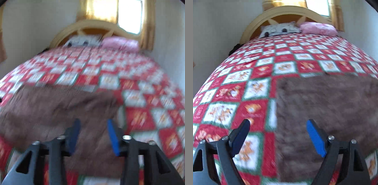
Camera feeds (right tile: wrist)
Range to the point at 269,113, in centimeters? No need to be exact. 20 cm
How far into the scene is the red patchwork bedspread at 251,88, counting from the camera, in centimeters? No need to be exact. 27 cm
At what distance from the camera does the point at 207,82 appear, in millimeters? 387 mm
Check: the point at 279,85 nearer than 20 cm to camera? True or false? false
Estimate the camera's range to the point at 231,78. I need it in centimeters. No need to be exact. 34 cm
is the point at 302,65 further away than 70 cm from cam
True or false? false
